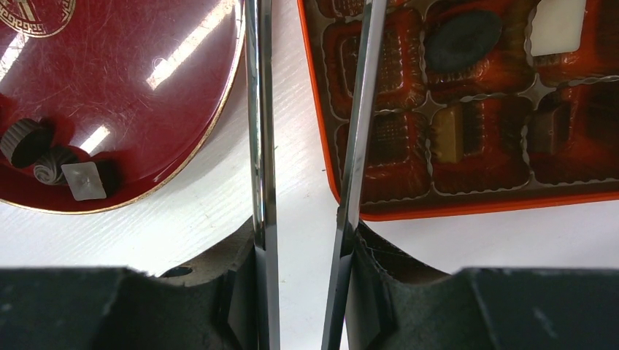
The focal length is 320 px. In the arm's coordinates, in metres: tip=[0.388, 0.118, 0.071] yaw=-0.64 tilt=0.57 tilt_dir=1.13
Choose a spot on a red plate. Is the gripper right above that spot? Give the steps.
Red plate: at (119, 65)
Where the gripper would land: (318, 170)
Offset right in the image ≈ -0.130 m
Offset up in the image ≈ 0.066 m
Image right, in the arm's axes = (cos(yaw), sin(yaw)) = (cos(-0.64), sin(-0.64)) = (0.802, -0.597)
Image up, in the arm's axes = (-sin(yaw), cos(yaw)) = (0.597, 0.802)
Move = offset right * image right + offset up * image up = -0.130 * (0.802, -0.597) + 0.066 * (0.597, 0.802) = (-0.065, 0.131) m
Target = tip + move = (0.388, 0.118) + (-0.065, 0.131) = (0.323, 0.249) m
Distance to move = sqrt((-0.065)^2 + 0.131^2) = 0.146 m
Lined up (within 0.02 m)? 0.146 >= 0.02, so no
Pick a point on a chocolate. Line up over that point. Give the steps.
Chocolate: at (463, 40)
Where the gripper would land: (318, 170)
Offset right in the image ≈ 0.078 m
Offset up in the image ≈ 0.078 m
Image right, in the arm's axes = (cos(yaw), sin(yaw)) = (cos(-0.64), sin(-0.64)) = (0.802, -0.597)
Image up, in the arm's axes = (-sin(yaw), cos(yaw)) = (0.597, 0.802)
Move = offset right * image right + offset up * image up = 0.078 * (0.802, -0.597) + 0.078 * (0.597, 0.802) = (0.109, 0.016) m
Target = tip + move = (0.388, 0.118) + (0.109, 0.016) = (0.497, 0.134) m
Distance to move = sqrt(0.109^2 + 0.016^2) = 0.110 m
Already lined up (within 0.02 m)? 0.110 >= 0.02, so no
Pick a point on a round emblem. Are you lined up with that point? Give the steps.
Round emblem: at (37, 17)
Where the gripper would land: (318, 170)
Offset right in the image ≈ -0.180 m
Offset up in the image ≈ 0.096 m
Image right, in the arm's axes = (cos(yaw), sin(yaw)) = (cos(-0.64), sin(-0.64)) = (0.802, -0.597)
Image up, in the arm's axes = (-sin(yaw), cos(yaw)) = (0.597, 0.802)
Move = offset right * image right + offset up * image up = -0.180 * (0.802, -0.597) + 0.096 * (0.597, 0.802) = (-0.087, 0.184) m
Target = tip + move = (0.388, 0.118) + (-0.087, 0.184) = (0.301, 0.302) m
Distance to move = sqrt((-0.087)^2 + 0.184^2) = 0.204 m
Lined up (within 0.02 m)? 0.204 >= 0.02, so no
